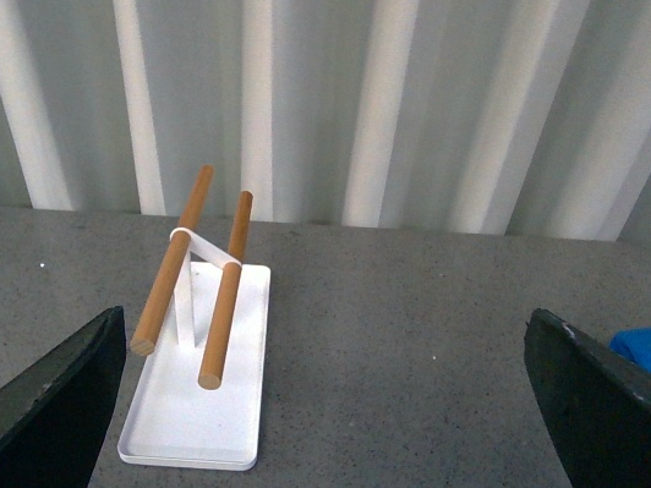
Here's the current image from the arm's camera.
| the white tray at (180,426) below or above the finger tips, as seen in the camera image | Below. |
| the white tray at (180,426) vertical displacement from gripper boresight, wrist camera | 275 millimeters down. |
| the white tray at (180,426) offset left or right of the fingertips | 88 millimeters left. |
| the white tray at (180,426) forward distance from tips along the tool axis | 189 millimeters. |
